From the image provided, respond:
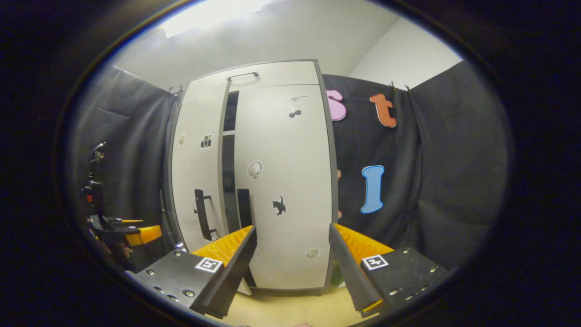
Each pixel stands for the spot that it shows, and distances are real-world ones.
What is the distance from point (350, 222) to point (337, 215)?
47.5 cm

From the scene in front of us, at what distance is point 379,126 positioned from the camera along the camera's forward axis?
72.6cm

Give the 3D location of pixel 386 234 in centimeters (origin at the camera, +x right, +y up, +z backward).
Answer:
(64.7, -51.5, -72.9)

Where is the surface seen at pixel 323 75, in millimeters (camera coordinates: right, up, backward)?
(207, 662, -736)

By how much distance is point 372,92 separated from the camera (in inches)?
29.01

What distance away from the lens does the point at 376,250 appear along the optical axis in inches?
3.18

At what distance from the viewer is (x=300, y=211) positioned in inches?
14.09

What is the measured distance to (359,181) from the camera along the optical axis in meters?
0.722

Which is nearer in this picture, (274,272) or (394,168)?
(274,272)

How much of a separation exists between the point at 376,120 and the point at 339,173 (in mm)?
447

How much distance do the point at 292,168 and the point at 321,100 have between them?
9.51 inches

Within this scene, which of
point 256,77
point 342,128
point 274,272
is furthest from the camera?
point 342,128

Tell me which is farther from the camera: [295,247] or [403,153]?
[403,153]

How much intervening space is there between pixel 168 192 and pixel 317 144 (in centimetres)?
73.3

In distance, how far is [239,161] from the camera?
1.202 feet

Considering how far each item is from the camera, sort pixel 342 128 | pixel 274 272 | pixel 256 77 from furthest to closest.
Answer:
pixel 342 128
pixel 256 77
pixel 274 272

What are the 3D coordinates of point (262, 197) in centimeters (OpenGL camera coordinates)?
(-7.4, -8.7, -35.9)

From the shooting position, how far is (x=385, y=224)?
0.725 metres

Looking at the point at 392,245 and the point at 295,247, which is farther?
the point at 392,245

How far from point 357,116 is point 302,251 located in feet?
2.594

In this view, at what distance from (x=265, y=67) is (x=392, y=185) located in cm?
94.5

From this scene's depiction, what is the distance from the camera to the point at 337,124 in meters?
0.720

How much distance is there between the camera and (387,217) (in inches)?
28.48
